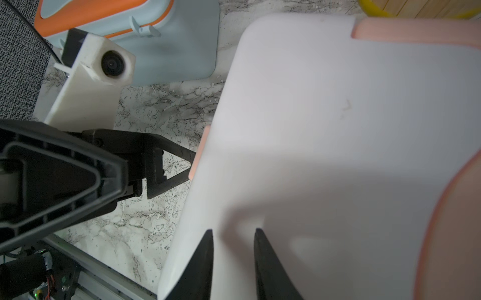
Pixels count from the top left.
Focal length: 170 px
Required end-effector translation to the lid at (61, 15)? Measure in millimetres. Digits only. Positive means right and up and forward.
(-202, 128, 171)

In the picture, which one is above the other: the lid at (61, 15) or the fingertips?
the lid at (61, 15)

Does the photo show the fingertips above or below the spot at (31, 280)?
above

